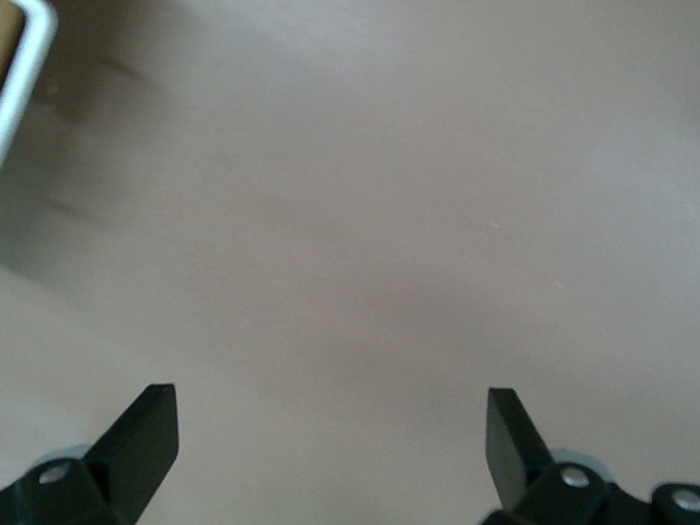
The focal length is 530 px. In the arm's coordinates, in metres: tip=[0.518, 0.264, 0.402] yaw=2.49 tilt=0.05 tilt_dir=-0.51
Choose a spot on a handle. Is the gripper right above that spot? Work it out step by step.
Handle: at (7, 86)
Going straight down, the gripper lands at: (377, 218)
Error right in the image ≈ -0.297 m
Error up in the image ≈ 0.131 m
Image right, in the arm's axes = (cos(yaw), sin(yaw)) = (cos(2.49), sin(2.49)) = (-0.795, 0.606)
Image up, in the arm's axes = (-sin(yaw), cos(yaw)) = (-0.606, -0.795)
Move = error right × image right + error up × image up = -0.297 × (-0.795, 0.606) + 0.131 × (-0.606, -0.795) = (0.157, -0.284) m
Goal = tip + move = (0.518, 0.264) + (0.157, -0.284) = (0.675, -0.020) m
Length of the move = √(0.157² + (-0.284)²) = 0.325 m
Lined up (within 0.02 m)? 0.325 ≥ 0.02, so no
